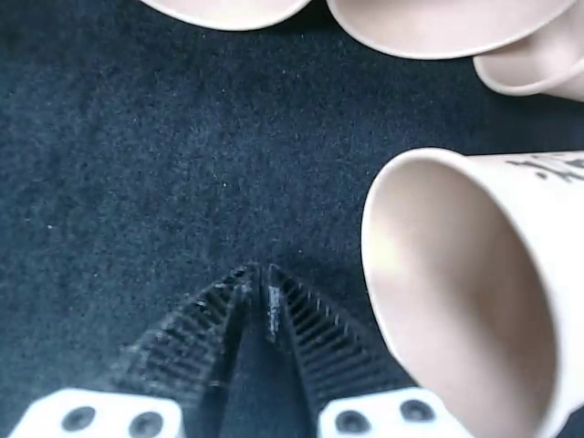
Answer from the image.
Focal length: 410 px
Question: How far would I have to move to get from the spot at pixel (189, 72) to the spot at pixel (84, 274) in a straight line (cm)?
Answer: 7.2 cm

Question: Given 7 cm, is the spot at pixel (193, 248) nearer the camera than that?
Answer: No

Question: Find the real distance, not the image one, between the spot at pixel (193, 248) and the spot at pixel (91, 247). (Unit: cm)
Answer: 3.1 cm

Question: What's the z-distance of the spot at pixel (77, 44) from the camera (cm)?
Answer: 13.1 cm

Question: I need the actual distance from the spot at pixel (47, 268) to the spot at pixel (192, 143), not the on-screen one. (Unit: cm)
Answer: 5.8 cm

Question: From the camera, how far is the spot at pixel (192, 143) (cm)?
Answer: 13.4 cm

